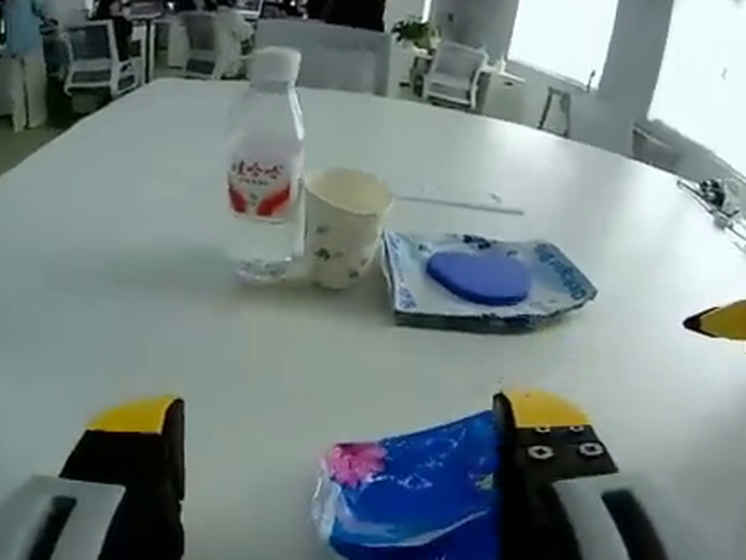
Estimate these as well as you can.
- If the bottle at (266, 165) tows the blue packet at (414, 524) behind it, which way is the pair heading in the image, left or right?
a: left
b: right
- a
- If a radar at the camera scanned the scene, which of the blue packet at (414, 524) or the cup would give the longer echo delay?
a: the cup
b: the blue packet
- a
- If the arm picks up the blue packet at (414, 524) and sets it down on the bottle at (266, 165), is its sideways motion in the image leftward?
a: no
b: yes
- b
